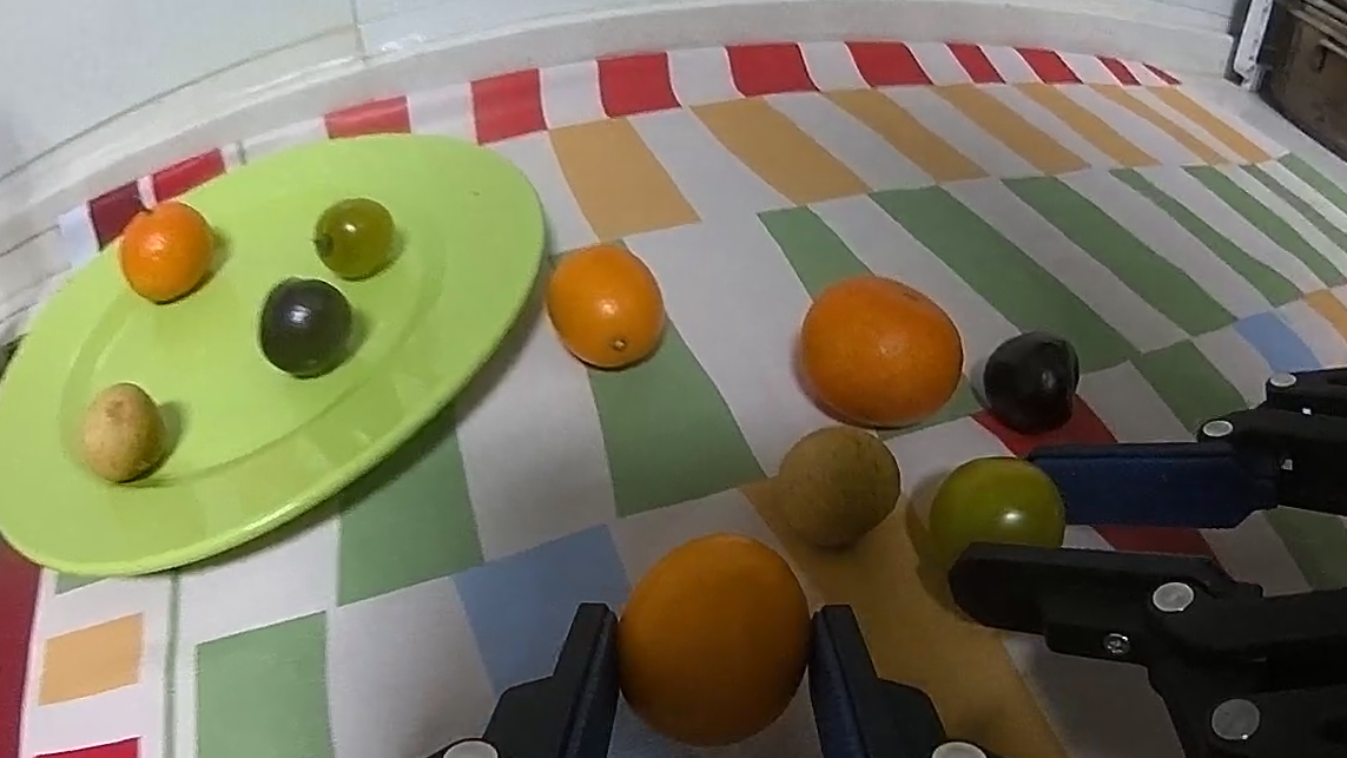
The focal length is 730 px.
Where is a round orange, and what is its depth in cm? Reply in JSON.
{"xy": [711, 632], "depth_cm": 10.8}
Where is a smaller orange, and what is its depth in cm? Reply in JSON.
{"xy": [600, 297], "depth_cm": 18.4}
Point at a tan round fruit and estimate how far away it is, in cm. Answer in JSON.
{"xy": [836, 483], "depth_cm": 15.0}
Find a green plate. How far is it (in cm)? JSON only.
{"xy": [265, 446], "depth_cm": 17.1}
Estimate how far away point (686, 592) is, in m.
0.112
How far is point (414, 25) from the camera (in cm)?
28.7
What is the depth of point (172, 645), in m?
0.135
